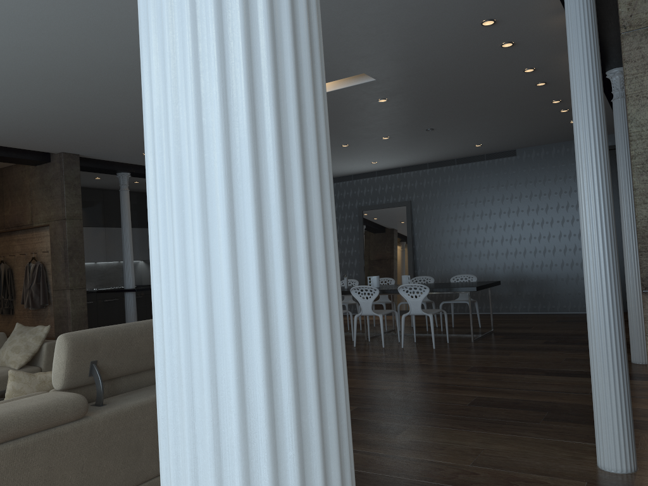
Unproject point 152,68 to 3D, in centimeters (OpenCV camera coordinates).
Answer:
(-14, -15, 47)

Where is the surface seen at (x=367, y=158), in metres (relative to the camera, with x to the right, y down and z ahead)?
(0.79, -1.54, 10.20)

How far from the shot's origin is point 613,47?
492cm

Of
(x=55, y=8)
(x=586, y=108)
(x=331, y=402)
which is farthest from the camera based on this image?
(x=55, y=8)

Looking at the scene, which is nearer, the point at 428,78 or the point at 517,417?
the point at 517,417

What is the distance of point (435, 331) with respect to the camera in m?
8.64

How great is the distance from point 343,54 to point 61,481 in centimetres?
394

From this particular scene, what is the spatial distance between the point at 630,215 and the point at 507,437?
3.04m

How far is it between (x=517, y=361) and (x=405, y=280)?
2633mm

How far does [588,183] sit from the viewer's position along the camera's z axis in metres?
2.98

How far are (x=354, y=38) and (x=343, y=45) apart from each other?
147mm

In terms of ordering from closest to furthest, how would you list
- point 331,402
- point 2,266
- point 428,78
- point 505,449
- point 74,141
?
point 331,402
point 505,449
point 428,78
point 74,141
point 2,266

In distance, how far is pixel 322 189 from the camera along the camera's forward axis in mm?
495

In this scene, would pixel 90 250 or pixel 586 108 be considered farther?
pixel 90 250

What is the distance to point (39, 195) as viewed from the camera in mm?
8366

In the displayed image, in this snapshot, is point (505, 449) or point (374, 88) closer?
point (505, 449)

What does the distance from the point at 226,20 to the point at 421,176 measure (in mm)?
11013

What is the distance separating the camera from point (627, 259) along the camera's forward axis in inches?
217

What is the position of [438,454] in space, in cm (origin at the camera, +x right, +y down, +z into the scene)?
(69, 126, 336)

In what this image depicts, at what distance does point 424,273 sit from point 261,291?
10963 millimetres

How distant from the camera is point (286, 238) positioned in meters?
0.45

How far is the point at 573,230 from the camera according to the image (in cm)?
975

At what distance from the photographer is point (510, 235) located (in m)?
10.3
